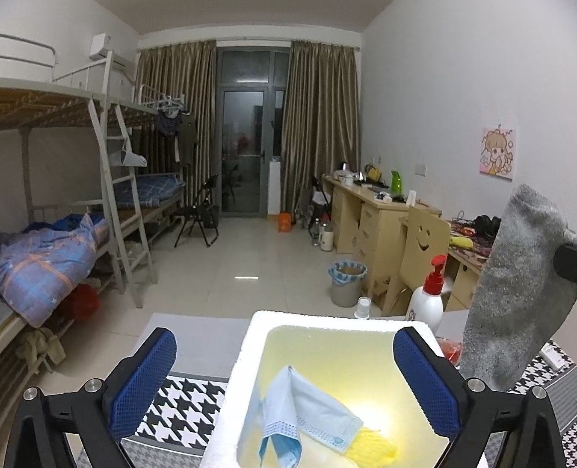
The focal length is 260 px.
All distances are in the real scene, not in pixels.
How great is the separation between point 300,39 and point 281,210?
2.655 meters

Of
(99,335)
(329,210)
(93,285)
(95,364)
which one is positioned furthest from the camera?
(329,210)

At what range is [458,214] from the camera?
1.598 meters

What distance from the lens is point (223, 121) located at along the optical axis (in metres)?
3.561

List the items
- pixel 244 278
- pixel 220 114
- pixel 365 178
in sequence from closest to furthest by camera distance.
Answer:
pixel 244 278, pixel 365 178, pixel 220 114

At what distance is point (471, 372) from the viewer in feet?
0.450

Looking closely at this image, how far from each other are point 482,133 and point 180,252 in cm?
289.2

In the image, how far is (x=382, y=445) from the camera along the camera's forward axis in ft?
0.542

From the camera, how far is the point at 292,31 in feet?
10.014

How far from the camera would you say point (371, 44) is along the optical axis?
2873mm

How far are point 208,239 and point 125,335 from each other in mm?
1790

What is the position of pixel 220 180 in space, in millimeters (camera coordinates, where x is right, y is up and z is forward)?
(-1017, 809, 3826)

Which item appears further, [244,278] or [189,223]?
[189,223]

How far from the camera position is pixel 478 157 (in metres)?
1.371

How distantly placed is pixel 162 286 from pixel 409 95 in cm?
288.6

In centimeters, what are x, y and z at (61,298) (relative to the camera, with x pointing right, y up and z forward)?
(-104.5, -27.5, 85.0)

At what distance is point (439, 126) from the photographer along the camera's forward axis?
177.9 cm

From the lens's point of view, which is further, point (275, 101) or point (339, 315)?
point (275, 101)

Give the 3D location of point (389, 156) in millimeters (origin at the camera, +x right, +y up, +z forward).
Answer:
(1131, 881, 2732)

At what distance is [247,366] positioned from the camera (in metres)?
0.176

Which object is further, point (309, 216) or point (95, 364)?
point (309, 216)

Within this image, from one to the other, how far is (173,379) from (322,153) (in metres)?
3.672

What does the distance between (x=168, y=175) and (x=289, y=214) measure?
5.777 ft
